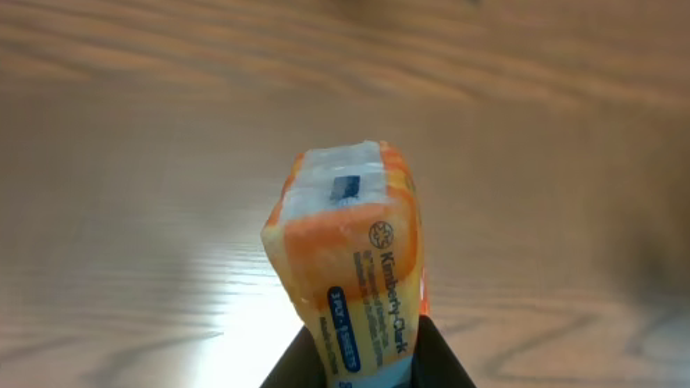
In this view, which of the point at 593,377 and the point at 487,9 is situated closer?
the point at 487,9

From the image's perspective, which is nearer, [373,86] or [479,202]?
[373,86]

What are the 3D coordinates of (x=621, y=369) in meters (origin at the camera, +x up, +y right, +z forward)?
(-0.160, 0.253, 0.405)

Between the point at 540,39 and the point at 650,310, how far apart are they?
0.264 meters

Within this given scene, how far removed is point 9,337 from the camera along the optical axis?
0.322 meters

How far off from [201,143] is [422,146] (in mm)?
158

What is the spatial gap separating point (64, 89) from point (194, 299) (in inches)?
6.55

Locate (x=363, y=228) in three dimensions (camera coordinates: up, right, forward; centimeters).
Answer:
(-0.5, 0.3, 6.8)

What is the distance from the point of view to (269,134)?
0.319 m

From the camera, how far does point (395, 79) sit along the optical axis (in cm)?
32.3

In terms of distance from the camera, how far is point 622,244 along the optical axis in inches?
14.90

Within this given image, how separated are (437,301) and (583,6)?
0.255m

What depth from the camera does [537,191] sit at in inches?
14.07

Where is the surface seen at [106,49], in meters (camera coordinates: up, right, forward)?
(0.094, -0.154, 0.293)

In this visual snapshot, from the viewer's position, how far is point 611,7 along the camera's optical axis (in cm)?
33.5

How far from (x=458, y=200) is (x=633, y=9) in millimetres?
203

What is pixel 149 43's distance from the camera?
296mm

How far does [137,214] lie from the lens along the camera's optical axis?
0.318 m

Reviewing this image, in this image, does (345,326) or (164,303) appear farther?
(164,303)

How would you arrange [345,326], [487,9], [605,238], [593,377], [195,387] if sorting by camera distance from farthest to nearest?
[593,377], [605,238], [195,387], [487,9], [345,326]

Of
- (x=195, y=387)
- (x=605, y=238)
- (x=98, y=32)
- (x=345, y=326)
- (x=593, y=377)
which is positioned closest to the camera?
(x=345, y=326)

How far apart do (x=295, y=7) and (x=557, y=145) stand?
0.225 meters

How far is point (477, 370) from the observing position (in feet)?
1.257
